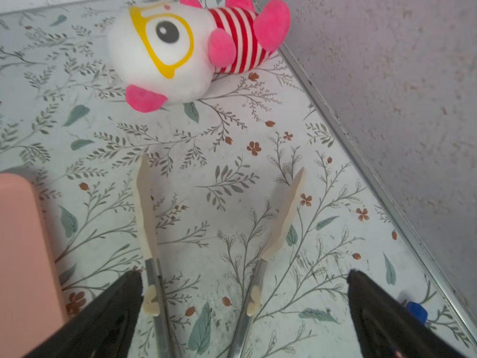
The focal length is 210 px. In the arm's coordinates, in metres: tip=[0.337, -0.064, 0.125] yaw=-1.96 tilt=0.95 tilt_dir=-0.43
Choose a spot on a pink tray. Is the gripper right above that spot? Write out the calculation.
Pink tray: pixel (2, 300)
Spot straight below the gripper: (236, 282)
Error right in the image ≈ -0.185 m
Error up in the image ≈ -0.010 m
Image right, in the arm's axes = (cos(yaw), sin(yaw)) = (cos(-1.96), sin(-1.96)) = (-0.379, -0.925)
Image up, in the arm's axes = (-sin(yaw), cos(yaw)) = (0.925, -0.379)
Move = error right · image right + error up · image up = -0.185 · (-0.379, -0.925) + (-0.010) · (0.925, -0.379) = (0.061, 0.175) m
Target = tip + move = (0.337, -0.064) + (0.061, 0.175) = (0.398, 0.111) m
Length of the move = √(0.061² + 0.175²) = 0.185 m
Lined up (within 0.02 m)? 0.185 ≥ 0.02, so no
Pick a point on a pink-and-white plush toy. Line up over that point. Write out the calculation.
Pink-and-white plush toy: pixel (174, 42)
Spot straight below the gripper: (236, 282)
Error right in the image ≈ -0.062 m
Error up in the image ≈ 0.186 m
Image right, in the arm's axes = (cos(yaw), sin(yaw)) = (cos(-1.96), sin(-1.96)) = (-0.379, -0.925)
Image up, in the arm's axes = (-sin(yaw), cos(yaw)) = (0.925, -0.379)
Move = error right · image right + error up · image up = -0.062 · (-0.379, -0.925) + 0.186 · (0.925, -0.379) = (0.196, -0.013) m
Target = tip + move = (0.337, -0.064) + (0.196, -0.013) = (0.533, -0.077) m
Length of the move = √(0.196² + (-0.013)²) = 0.196 m
Lined up already (within 0.02 m)? 0.196 ≥ 0.02, so no
